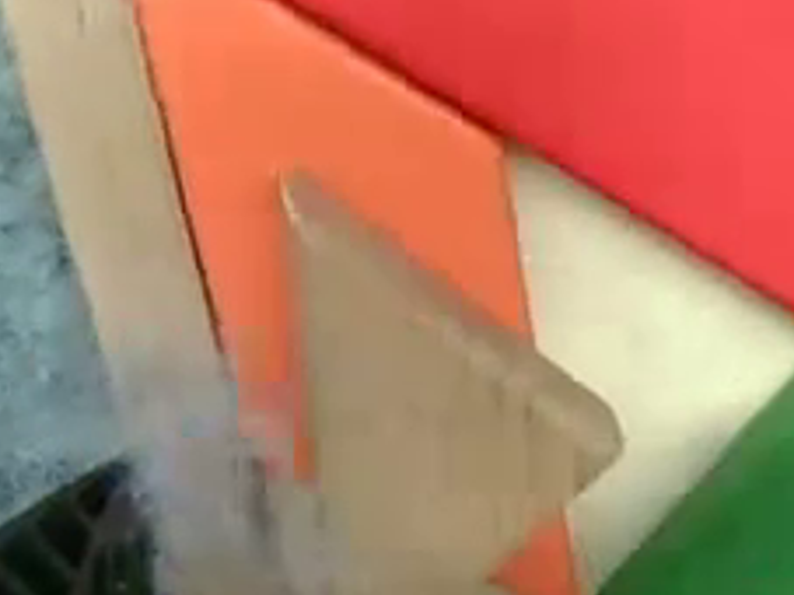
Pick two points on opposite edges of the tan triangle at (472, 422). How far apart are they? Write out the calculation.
Real span ≈ 2.4 cm
Endpoints: (313, 439), (605, 408)
Span in pixels = √((605 - 313)² + (439 - 408)²) = 294 px
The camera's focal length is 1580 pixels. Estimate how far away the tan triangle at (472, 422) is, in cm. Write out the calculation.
Depth = focal length × real span / span in pixels = 1580 × 2.4 / 294 = 12.9 cm
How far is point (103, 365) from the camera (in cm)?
14.4
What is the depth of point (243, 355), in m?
0.130
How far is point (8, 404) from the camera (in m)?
0.146
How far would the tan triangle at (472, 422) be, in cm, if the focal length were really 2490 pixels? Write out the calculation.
Depth = focal length × real span / span in pixels = 2490 × 2.4 / 294 = 20.3 cm
